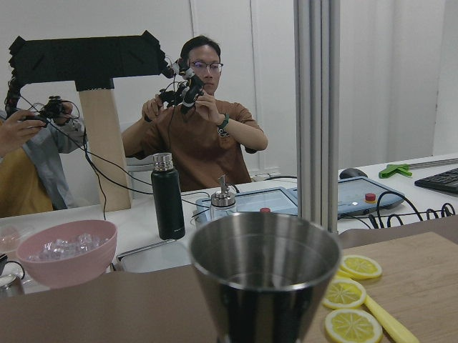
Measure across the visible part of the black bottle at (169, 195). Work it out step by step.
Real size ~ 6.7 cm
Opposite edges: (154, 197), (180, 194)
Size in pixels = sqrt((180 - 154)**2 + (197 - 194)**2) = 26 px
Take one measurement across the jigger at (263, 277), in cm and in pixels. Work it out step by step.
Real size ~ 6.8 cm
Opposite edges: (197, 277), (331, 277)
Size in pixels = 331 - 197 = 134 px
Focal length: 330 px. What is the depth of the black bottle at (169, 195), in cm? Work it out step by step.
Depth = focal length * real size / size in pixels = 330 * 6.7 / 26 = 85.0 cm
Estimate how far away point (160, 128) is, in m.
1.505
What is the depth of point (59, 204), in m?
1.366
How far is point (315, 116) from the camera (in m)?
0.515
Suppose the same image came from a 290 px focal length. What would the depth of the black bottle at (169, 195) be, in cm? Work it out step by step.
Depth = focal length * real size / size in pixels = 290 * 6.7 / 26 = 74.7 cm
